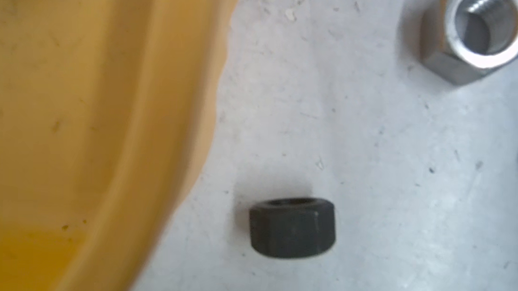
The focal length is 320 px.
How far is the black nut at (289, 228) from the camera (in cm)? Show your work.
True span ≈ 2.2 cm
Edge pixels: (249, 230), (334, 226)
Apparent span = sqrt((334 - 249)^2 + (230 - 226)^2) = 85 px
Depth = focal length * true span / apparent span = 320 * 2.2 / 85 = 8.3 cm
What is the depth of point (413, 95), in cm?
9.4
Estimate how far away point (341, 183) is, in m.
0.095
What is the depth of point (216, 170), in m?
0.095
